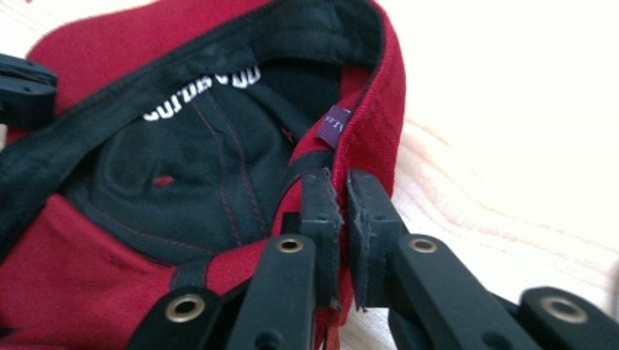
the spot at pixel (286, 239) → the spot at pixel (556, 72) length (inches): 7.0
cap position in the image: (219, 131)
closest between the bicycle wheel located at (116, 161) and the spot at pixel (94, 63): No bicycle wheel in this image
